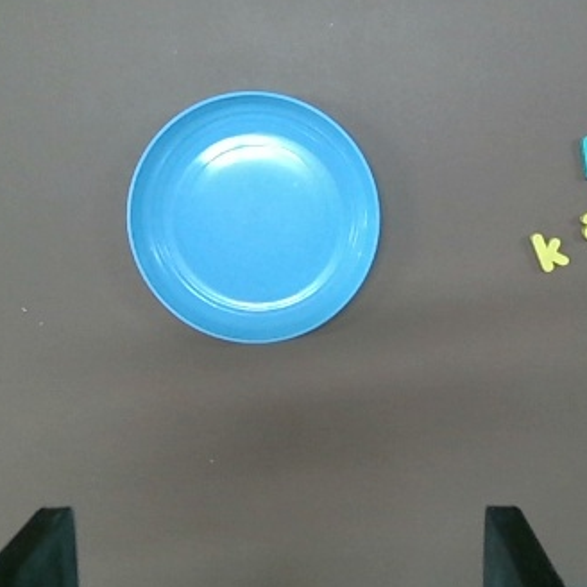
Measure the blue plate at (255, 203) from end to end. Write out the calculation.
True size ≈ 19.6 cm
Edges: (127, 217), (378, 217)
Size in the image = 378 - 127 = 251 px
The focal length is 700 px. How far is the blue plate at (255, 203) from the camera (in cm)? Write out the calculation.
Distance = focal length · true size / size in the image = 700 · 19.6 / 251 = 54.7 cm
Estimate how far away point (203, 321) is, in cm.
55.8
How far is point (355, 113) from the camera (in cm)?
55.6
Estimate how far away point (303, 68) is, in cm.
55.1
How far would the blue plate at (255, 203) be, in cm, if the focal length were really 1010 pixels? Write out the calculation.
Distance = focal length · true size / size in the image = 1010 · 19.6 / 251 = 78.9 cm
